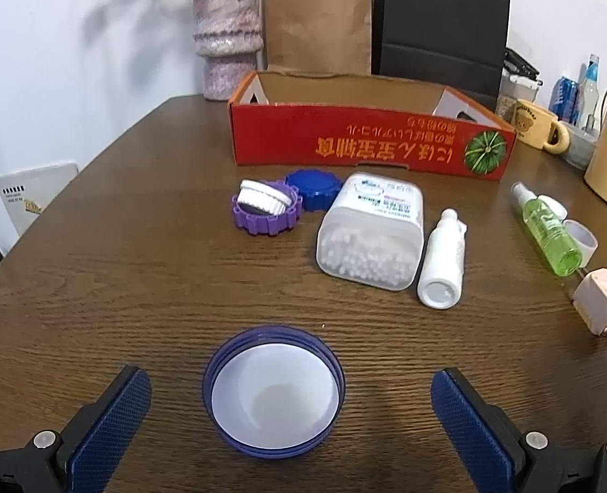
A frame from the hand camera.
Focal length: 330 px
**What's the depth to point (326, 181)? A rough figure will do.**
0.29 m

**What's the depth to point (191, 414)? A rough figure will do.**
0.14 m

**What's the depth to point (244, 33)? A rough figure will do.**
0.49 m

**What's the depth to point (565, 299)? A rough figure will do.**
0.21 m

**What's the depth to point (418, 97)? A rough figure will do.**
0.50 m

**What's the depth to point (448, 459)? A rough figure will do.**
0.12 m

